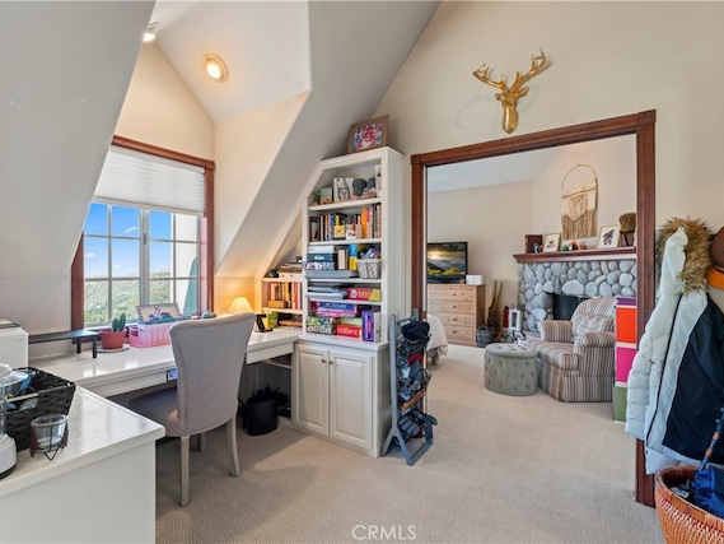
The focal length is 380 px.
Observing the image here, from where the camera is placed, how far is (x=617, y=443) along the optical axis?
9.52 feet

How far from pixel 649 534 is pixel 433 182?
18.7 feet

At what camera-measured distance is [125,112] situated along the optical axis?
8.13 ft

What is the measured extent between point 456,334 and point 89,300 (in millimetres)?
5411

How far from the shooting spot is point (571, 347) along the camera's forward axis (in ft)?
13.5

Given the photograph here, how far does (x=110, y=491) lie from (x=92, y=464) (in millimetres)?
102

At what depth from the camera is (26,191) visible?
1.66m

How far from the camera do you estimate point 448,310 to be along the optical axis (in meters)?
6.63

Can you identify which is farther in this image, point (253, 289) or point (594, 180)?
point (594, 180)

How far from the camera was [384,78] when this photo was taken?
2799 millimetres

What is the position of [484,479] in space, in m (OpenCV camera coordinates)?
(0.75, 1.28, 2.36)

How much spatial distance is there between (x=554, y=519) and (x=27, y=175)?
3.03 metres

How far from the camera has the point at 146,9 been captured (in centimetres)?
148

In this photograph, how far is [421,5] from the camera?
2.58 meters

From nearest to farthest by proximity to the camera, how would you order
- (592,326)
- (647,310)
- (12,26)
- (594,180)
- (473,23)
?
1. (12,26)
2. (647,310)
3. (473,23)
4. (592,326)
5. (594,180)

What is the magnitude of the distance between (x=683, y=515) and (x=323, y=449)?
193 centimetres

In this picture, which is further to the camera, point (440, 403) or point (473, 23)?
point (440, 403)

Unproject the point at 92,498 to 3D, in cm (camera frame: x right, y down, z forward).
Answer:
(-73, 61, 99)

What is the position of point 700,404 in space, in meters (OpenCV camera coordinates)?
(1.62, 0.64, 1.89)

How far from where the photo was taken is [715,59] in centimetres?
196

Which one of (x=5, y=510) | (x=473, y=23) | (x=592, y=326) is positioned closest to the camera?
(x=5, y=510)

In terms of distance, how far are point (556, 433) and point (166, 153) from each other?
3.69m

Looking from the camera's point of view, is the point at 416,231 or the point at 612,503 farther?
the point at 416,231
